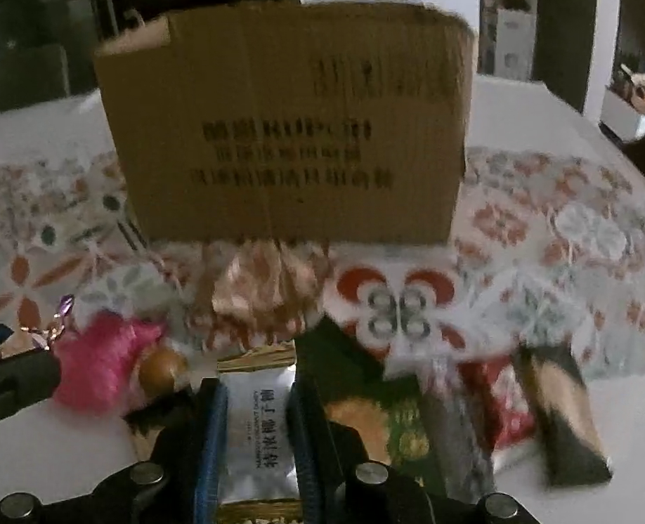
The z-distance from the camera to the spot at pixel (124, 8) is 135.0cm.
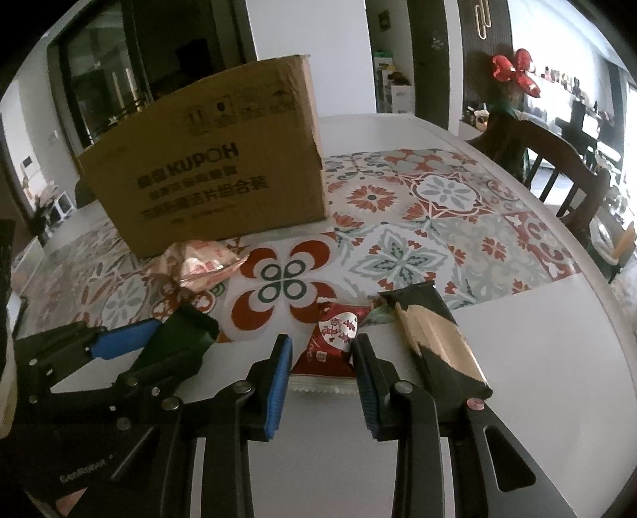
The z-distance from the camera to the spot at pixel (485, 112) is 146.1cm.
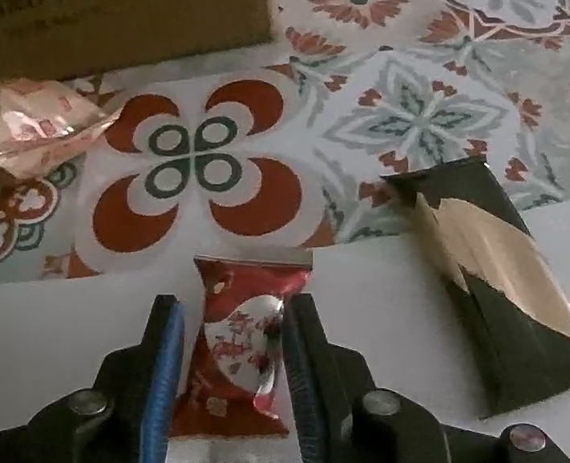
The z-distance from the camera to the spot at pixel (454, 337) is 13.9cm.
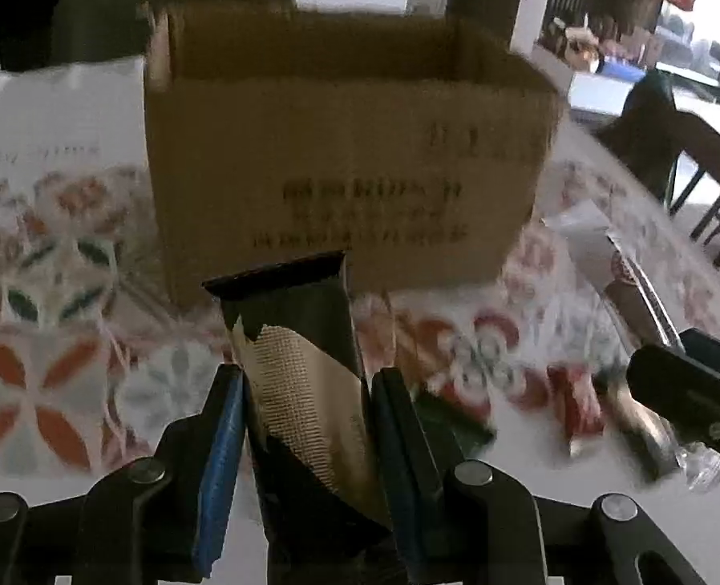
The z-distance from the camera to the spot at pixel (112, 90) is 50.7cm.
